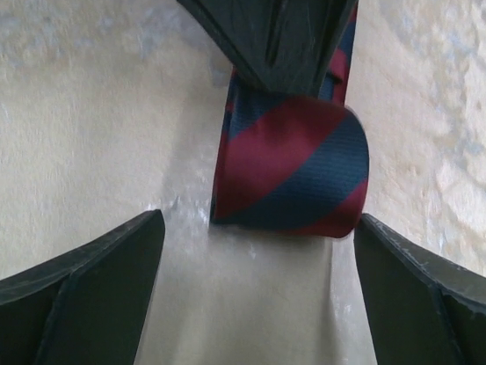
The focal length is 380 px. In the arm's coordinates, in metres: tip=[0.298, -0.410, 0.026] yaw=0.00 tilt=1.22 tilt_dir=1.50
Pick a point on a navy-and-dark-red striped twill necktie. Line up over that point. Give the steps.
Navy-and-dark-red striped twill necktie: at (293, 162)
Spot straight below the gripper: (256, 221)
Error right in the picture ≈ 0.007 m
Error up in the picture ≈ 0.013 m
Picture right, in the arm's axes = (cos(yaw), sin(yaw)) = (cos(0.00), sin(0.00)) = (1.000, 0.000)
Picture up, in the arm's axes = (-sin(yaw), cos(yaw)) = (0.000, 1.000)
Move = error right · picture right + error up · picture up = 0.007 · (1.000, 0.000) + 0.013 · (0.000, 1.000) = (0.007, 0.013) m
Target = tip + move = (0.298, -0.410) + (0.007, 0.013) = (0.305, -0.397) m
Length of the move = √(0.007² + 0.013²) = 0.015 m
Lined up before moving (within 0.02 m)? 0.015 < 0.02, so yes
